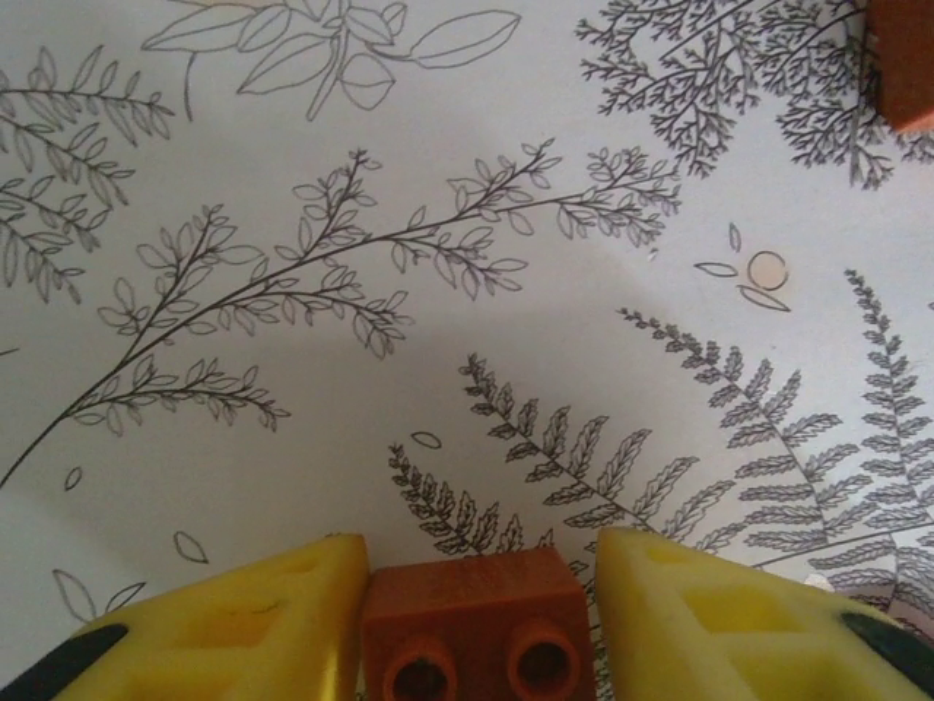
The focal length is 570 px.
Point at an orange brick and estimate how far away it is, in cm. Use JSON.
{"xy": [477, 628], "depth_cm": 7.8}
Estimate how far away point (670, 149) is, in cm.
10.2
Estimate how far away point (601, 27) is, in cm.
10.1
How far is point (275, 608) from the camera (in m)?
0.072
